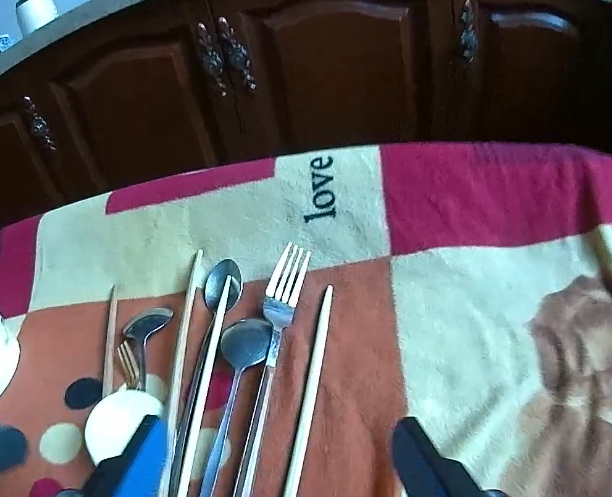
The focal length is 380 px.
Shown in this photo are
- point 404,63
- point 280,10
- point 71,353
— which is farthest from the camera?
point 404,63

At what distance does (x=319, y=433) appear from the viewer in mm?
186

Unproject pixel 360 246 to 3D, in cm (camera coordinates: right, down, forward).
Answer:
(4.0, -0.2, 27.9)

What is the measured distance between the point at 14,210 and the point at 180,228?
0.80 metres

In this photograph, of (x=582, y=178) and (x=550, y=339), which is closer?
(x=550, y=339)

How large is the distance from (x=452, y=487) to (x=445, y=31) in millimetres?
693

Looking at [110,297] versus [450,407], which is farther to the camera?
[110,297]

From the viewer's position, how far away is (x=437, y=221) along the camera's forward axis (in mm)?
277

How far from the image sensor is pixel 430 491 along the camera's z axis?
74 millimetres

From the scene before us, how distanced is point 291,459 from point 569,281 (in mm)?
237

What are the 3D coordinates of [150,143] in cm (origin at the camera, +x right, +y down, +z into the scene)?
(-30.4, -22.3, 70.6)

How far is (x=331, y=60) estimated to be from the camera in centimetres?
61.1

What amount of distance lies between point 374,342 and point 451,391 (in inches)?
2.26

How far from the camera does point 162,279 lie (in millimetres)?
295

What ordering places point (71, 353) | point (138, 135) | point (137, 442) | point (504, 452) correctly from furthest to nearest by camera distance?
point (138, 135)
point (71, 353)
point (504, 452)
point (137, 442)

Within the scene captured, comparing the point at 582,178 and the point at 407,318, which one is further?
the point at 582,178

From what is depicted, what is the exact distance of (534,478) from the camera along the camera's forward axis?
14.4 cm

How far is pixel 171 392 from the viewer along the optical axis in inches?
8.04

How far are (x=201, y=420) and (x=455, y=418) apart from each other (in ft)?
0.47

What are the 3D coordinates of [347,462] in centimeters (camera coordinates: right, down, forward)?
(2.3, 10.7, 17.2)

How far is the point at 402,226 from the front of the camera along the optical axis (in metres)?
0.28

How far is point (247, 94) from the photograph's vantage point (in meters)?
0.65

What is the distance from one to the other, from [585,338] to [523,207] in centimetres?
11.6
